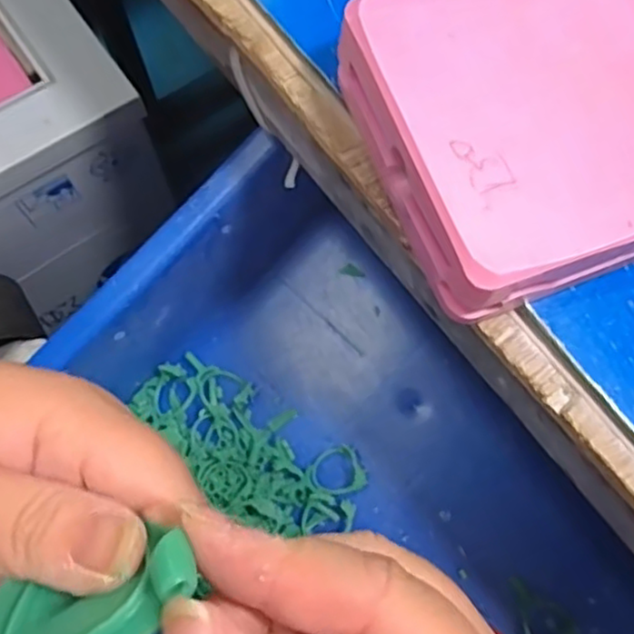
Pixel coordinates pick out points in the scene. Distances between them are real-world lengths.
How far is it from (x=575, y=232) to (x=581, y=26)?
62 mm

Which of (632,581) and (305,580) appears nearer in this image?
(305,580)

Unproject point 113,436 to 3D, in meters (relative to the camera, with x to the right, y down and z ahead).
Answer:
(-0.046, 0.027, 0.159)

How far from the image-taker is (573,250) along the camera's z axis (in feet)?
0.509

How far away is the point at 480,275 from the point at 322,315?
0.185 metres

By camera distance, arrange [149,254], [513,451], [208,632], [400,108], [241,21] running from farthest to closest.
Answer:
[513,451] > [149,254] > [241,21] > [400,108] > [208,632]

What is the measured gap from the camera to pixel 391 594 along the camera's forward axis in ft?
0.408

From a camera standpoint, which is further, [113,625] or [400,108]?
[400,108]

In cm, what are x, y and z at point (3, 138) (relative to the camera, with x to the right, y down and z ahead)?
(-16.5, -9.5, 36.6)

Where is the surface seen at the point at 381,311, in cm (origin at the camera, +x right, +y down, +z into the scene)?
(3.2, -0.3, 33.0)

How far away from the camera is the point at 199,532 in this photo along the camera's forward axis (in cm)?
13.3

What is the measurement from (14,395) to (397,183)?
108 mm

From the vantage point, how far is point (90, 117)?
37.3 cm

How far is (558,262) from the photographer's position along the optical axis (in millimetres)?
154

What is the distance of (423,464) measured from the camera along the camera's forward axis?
314 millimetres

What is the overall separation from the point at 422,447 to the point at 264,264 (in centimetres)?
11.5

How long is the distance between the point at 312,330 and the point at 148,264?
0.096 metres

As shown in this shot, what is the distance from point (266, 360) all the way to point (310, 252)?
0.057 meters

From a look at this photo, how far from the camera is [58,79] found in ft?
1.245

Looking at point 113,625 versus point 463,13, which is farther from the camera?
point 463,13

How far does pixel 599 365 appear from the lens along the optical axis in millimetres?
178

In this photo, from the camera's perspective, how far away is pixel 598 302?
7.18 inches

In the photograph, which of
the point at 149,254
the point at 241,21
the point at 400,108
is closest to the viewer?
the point at 400,108
